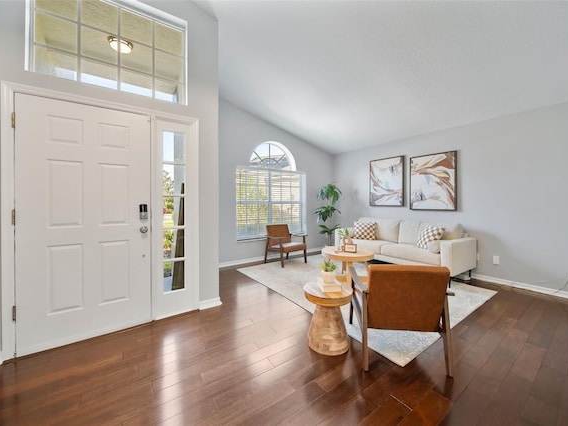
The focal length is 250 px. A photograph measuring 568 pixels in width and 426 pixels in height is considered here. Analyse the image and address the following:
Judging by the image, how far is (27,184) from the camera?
2033 mm

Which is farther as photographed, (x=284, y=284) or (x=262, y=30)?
(x=284, y=284)

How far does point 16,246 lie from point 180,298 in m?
1.36

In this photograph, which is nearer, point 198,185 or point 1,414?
point 1,414

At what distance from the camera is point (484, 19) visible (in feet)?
7.13

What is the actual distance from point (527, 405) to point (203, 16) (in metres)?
4.34

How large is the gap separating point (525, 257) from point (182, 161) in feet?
15.1

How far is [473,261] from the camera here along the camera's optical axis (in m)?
3.69

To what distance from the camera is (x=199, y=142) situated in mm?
2768

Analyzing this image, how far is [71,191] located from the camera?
7.15 feet

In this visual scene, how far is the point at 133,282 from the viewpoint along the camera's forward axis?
2459 millimetres

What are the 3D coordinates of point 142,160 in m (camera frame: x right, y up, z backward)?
(-1.36, 0.51, -2.48)

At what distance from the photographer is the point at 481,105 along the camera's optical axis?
3367mm

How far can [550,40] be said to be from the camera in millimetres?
2243

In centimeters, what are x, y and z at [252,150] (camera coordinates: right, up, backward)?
(-63, 128, -518)

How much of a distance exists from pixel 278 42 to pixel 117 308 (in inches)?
135

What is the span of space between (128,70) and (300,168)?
3.88 metres

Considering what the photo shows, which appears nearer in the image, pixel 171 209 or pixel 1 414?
pixel 1 414

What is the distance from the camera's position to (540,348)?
1979 mm

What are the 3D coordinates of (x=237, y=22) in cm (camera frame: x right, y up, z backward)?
(-54, 226, -300)

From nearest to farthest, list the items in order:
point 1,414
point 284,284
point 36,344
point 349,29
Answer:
point 1,414 < point 36,344 < point 349,29 < point 284,284

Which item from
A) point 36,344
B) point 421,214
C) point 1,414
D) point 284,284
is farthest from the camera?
point 421,214

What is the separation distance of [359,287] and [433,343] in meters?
0.90
